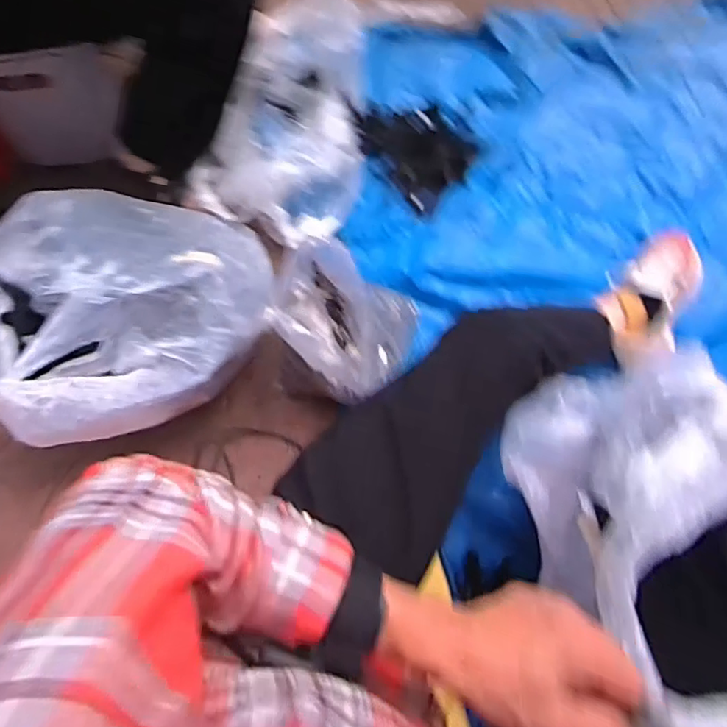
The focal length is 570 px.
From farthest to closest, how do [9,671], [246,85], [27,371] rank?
[246,85] > [27,371] > [9,671]

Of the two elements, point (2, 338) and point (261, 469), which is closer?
point (2, 338)

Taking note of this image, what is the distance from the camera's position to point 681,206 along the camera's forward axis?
1.00 m

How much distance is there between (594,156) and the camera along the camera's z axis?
1.02 m

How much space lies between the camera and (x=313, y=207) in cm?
92.1

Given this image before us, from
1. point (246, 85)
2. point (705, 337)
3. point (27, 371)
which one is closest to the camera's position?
point (27, 371)

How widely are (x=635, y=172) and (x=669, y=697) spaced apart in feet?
2.69

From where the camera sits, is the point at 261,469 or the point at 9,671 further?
the point at 261,469

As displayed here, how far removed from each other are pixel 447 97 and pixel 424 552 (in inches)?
31.35

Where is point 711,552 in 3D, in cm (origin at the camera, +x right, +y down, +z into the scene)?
(32.7, 16.6, 59.2)

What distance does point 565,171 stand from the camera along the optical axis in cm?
101.9

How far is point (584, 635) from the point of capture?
37.0 cm

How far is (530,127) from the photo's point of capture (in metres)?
1.02

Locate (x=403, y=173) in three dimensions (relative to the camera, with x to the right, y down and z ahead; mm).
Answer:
(73, -353, 988)

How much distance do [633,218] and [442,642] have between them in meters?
0.87

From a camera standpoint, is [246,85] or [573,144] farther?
[573,144]

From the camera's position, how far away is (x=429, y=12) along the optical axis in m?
1.02

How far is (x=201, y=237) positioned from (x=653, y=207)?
790 mm

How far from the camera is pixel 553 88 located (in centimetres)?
101.2

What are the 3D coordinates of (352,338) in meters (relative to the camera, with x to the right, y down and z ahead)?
(-0.017, -0.045, 0.814)

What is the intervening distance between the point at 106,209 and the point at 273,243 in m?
0.26

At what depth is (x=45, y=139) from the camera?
895mm

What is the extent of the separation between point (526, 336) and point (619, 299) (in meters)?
0.30
